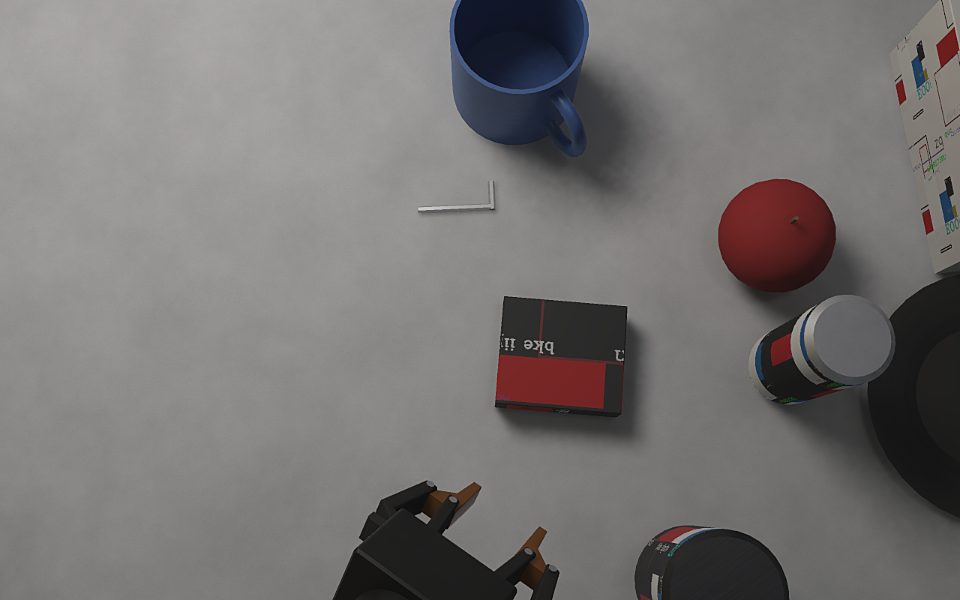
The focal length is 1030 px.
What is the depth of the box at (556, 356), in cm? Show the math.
True size ≈ 8.5 cm
Edges: (499, 351), (624, 362)
Apparent size = √((624 - 499)² + (362 - 351)²) = 125 px
Distance from the camera = focal length × true size / apparent size = 1030 × 8.5 / 125 = 70.0 cm
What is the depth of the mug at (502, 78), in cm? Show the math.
True size ≈ 8.5 cm
Edges: (452, 78), (578, 78)
Apparent size = 578 - 452 = 126 px
Distance from the camera = focal length × true size / apparent size = 1030 × 8.5 / 126 = 69.5 cm
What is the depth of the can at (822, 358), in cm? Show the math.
True size ≈ 5.2 cm
Edges: (807, 311), (834, 392)
Apparent size = √((834 - 807)² + (392 - 311)²) = 85 px
Distance from the camera = focal length × true size / apparent size = 1030 × 5.2 / 85 = 63.0 cm
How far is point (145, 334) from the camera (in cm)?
73.1
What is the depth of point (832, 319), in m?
0.60
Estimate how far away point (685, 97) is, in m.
0.77
